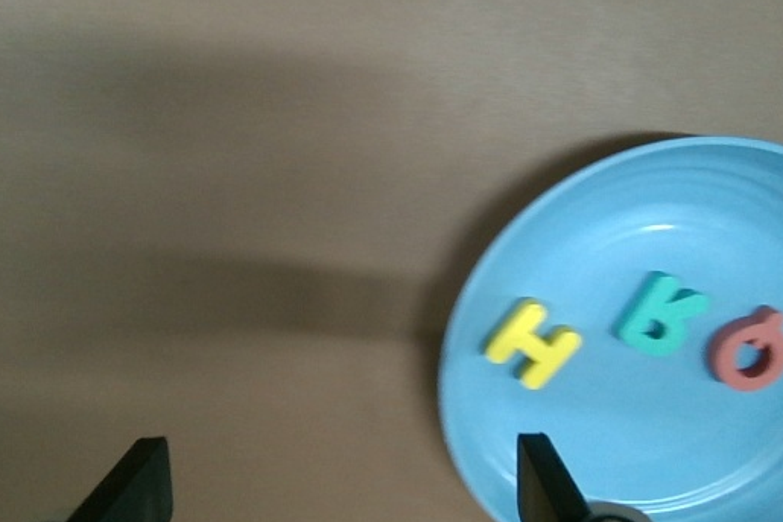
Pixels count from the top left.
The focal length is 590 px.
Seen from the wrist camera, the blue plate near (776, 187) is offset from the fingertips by 17cm right.
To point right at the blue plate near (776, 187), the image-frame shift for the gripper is up.
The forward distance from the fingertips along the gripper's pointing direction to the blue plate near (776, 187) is 8cm.
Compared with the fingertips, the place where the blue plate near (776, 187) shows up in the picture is higher.
